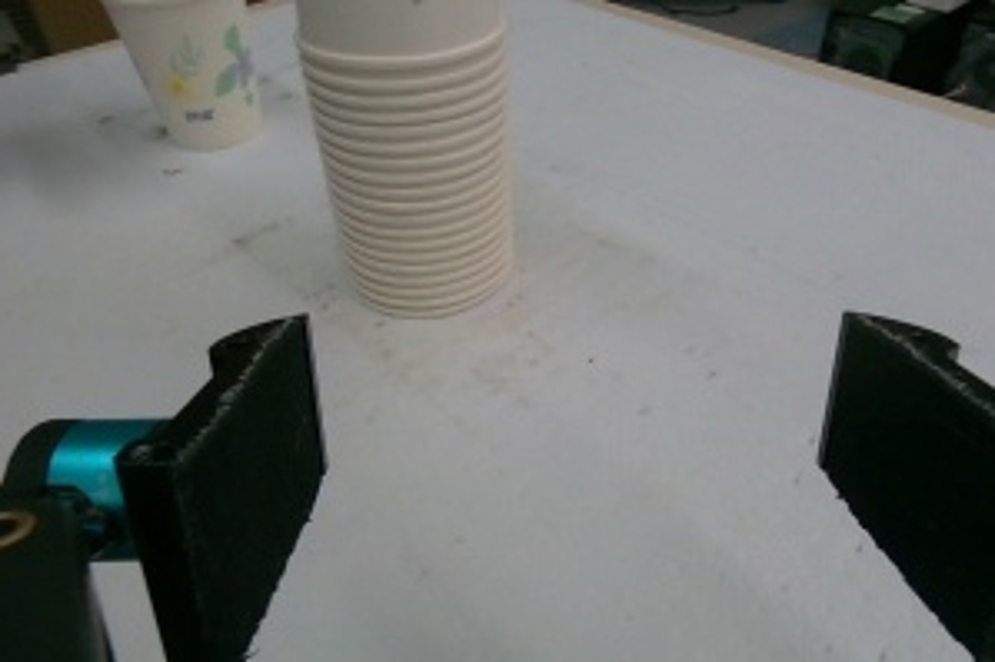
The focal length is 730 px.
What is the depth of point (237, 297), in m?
0.304
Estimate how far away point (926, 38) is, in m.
1.380
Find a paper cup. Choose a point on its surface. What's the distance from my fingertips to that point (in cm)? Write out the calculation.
Where the fingertips would meet: at (572, 440), depth: about 11.2 cm
Paper cup: at (184, 34), depth: about 35.9 cm
Forward = object depth - fingertip depth = 35.9 - 11.2 = 24.7 cm
Right of the fingertips: about -17.4 cm
Down from the fingertips: about -18.8 cm
Distance = sqrt(forward^2 + right^2 + down^2) = sqrt(24.7^2 + (-17.4)^2 + (-18.8)^2) = 35.6 cm
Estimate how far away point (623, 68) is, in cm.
47.6
